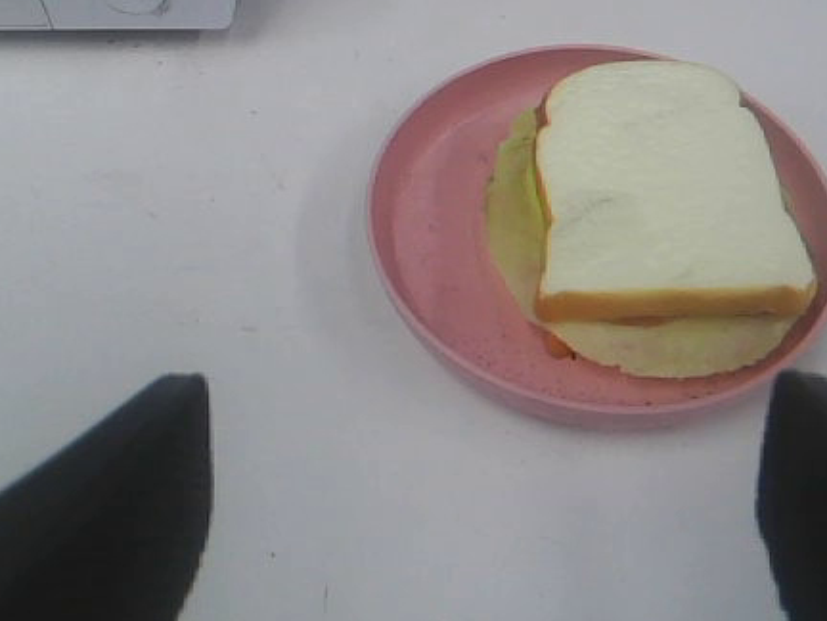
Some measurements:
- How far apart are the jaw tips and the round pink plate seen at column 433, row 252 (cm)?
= 32.1
